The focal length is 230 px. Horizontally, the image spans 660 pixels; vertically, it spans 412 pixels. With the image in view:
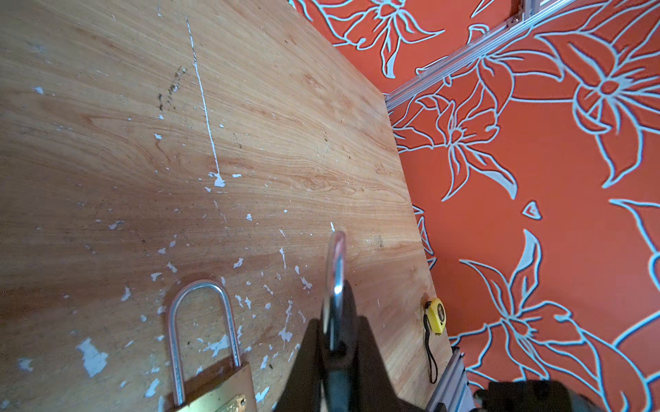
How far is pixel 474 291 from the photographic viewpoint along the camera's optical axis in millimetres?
616

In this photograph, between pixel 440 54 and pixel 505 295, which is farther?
pixel 440 54

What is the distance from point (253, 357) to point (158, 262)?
111 mm

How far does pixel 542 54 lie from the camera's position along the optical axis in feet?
1.872

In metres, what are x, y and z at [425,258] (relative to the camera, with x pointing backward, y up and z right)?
(-0.607, -0.149, 0.235)

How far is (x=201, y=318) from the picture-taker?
182 millimetres

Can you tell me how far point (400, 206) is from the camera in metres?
0.578

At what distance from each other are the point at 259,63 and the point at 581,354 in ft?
2.654

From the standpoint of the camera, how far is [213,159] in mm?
229

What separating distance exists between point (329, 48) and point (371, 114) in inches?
6.99

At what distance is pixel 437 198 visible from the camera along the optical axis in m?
0.695

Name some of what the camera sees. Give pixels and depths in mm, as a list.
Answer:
- brass padlock [214, 389]: 162 mm
- yellow tape measure [437, 313]: 497 mm

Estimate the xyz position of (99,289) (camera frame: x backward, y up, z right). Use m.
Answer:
(-0.145, -0.053, -0.148)

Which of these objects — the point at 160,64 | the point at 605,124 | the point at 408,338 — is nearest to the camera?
the point at 160,64

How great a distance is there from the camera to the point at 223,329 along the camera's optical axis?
19.3 centimetres

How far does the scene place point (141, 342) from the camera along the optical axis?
0.499 feet

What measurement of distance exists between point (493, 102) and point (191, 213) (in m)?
0.743

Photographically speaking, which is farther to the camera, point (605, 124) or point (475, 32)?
point (475, 32)
